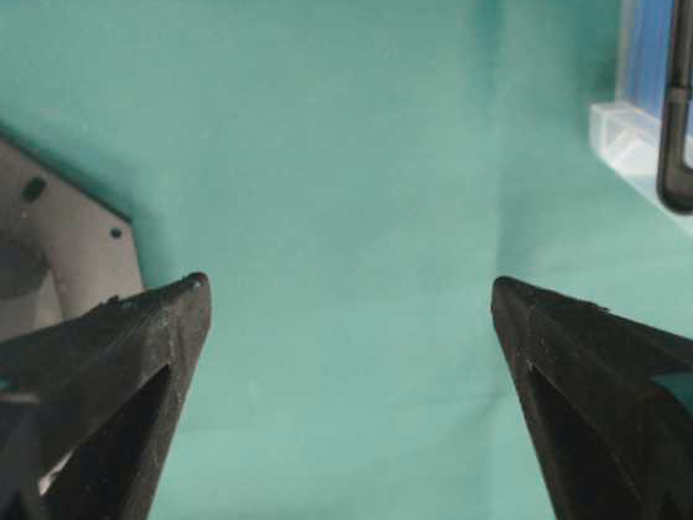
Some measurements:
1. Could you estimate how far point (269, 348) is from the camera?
17.1 inches
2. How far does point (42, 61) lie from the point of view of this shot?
14.0 inches
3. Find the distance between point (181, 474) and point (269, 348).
3.9 inches
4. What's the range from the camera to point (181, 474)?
18.2 inches
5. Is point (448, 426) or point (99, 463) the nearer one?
point (99, 463)
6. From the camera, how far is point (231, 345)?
16.9 inches
